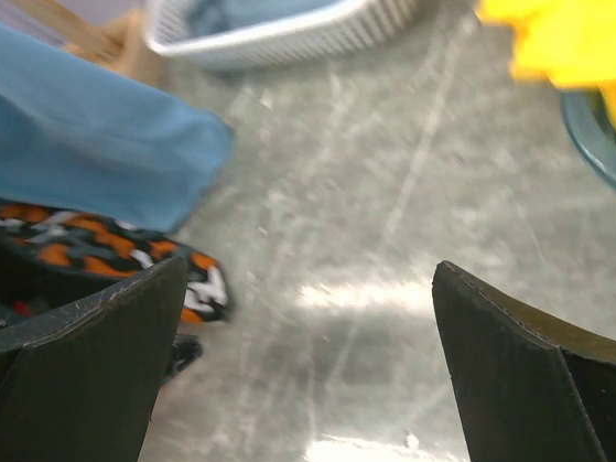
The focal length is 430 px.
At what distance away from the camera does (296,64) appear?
500 mm

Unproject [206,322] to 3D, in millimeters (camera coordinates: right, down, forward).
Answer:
(-101, 91, 438)

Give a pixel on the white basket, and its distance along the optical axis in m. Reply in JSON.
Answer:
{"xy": [291, 33], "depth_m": 0.405}

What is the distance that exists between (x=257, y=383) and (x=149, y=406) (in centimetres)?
31.0

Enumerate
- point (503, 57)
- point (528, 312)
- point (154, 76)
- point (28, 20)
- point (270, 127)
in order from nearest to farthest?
point (528, 312)
point (503, 57)
point (270, 127)
point (154, 76)
point (28, 20)

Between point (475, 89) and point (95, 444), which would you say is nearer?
point (95, 444)

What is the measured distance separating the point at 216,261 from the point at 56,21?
0.47 metres

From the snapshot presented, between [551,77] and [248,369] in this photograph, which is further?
[248,369]

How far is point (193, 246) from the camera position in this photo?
51.6 centimetres

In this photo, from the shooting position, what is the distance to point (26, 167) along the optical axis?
0.46 metres

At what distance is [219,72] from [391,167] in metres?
0.31

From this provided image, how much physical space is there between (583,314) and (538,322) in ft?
0.81

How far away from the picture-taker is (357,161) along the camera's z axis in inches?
16.56

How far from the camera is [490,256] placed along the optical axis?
331 millimetres

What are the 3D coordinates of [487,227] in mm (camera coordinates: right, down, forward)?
(142, -3, 337)

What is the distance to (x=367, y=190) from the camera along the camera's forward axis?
1.332 feet

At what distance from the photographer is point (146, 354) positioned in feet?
0.40

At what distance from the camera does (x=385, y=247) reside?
38.2 cm
